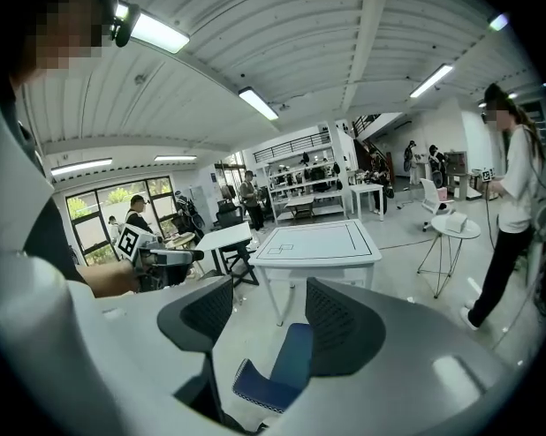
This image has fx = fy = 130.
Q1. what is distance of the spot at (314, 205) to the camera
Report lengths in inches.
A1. 169.3

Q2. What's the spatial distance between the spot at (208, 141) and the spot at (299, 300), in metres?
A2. 4.272

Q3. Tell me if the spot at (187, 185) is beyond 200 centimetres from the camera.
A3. yes

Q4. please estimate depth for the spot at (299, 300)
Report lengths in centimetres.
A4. 130.8

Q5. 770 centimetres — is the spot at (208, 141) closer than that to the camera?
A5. yes

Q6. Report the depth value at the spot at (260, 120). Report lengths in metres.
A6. 2.854

